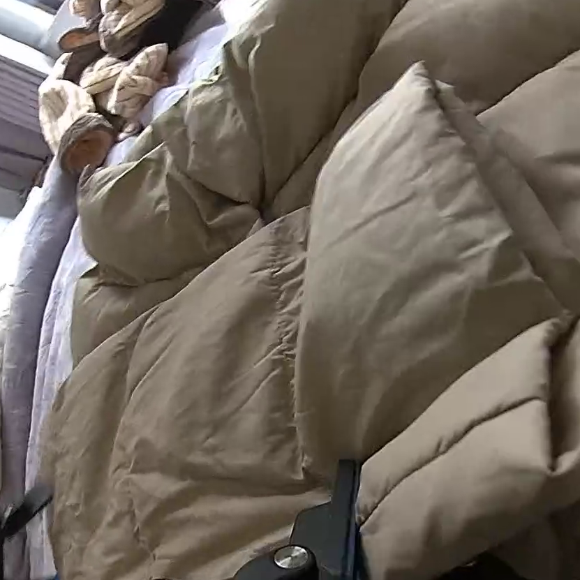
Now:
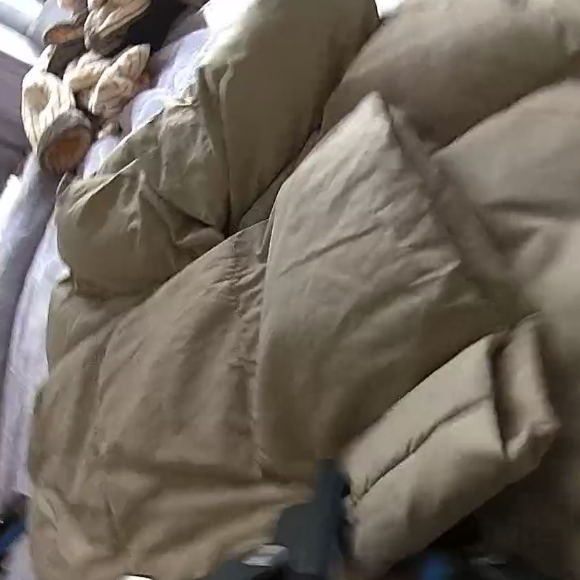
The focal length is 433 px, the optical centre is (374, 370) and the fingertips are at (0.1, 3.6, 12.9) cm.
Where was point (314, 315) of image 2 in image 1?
[350, 300]
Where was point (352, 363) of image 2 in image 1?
[393, 353]
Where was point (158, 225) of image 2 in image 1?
[188, 207]
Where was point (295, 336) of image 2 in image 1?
[331, 324]
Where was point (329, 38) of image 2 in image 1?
[360, 8]
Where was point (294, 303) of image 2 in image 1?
[329, 288]
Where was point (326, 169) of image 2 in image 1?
[364, 139]
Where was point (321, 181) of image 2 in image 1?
[358, 153]
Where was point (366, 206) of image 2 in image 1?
[402, 174]
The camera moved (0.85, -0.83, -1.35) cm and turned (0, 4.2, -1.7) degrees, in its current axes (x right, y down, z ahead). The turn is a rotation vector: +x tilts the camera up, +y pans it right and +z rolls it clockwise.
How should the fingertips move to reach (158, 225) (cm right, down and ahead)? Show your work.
Same point in image 1: (188, 207)
Lens distortion: large, but it mostly cancels out here
Without the rotation = (188, 207) rotated by (0, -4.2, 1.7) degrees = (154, 195)
Shift in y = 195 - 225 = -30 px
Pixels from centre = 195 - 370 = -175 px
Depth = (focal length · move down - pixels from centre · move ahead) / shift = (433 · (-0.83) - (-175) · (-1.35)) / (-30) = (-359.39 - 236.25) / (-30) = -595.64 / (-30) = 19.9 cm
Right of the camera ≈ -11.4 cm
Down from the camera ≈ -7.6 cm
Offset = (right, down, depth) - fingertips = (-11.4, -7.6, 19.9) - (0.1, 3.6, 12.9) = (-11.5, -11.2, 7.0) cm
Between the fingers? no
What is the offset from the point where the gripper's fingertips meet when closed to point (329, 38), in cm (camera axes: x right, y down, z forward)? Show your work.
Same point in image 1: (360, 8)
Lens distortion: too large to triangulate
Depth by eye ≈ 14.4 cm
Right of the camera ≈ -1.9 cm
Down from the camera ≈ -14.2 cm
Offset = (right, down, depth) - fingertips = (-1.9, -14.2, 14.4) - (0.1, 3.6, 12.9) = (-2.0, -17.8, 1.5) cm
Between the fingers? no
